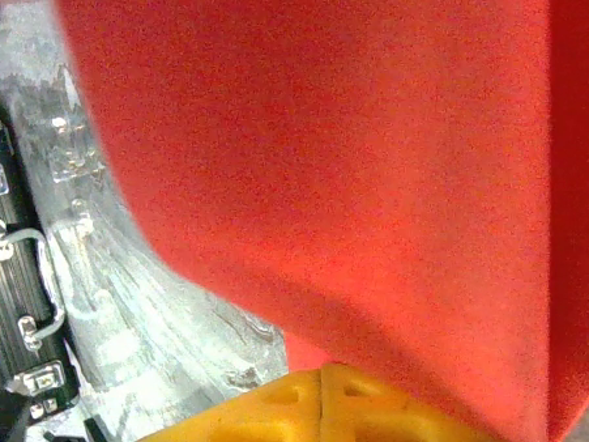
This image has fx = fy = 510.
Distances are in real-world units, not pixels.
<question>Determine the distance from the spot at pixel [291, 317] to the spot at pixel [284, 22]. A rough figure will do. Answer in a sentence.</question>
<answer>I get 0.06 m.</answer>
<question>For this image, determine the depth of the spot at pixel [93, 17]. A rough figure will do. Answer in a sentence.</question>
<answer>The depth is 0.16 m.</answer>
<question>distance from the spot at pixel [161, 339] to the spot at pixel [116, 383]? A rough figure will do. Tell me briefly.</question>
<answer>About 0.16 m apart.</answer>
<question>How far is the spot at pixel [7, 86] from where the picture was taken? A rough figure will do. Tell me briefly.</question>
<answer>Approximately 0.40 m.</answer>
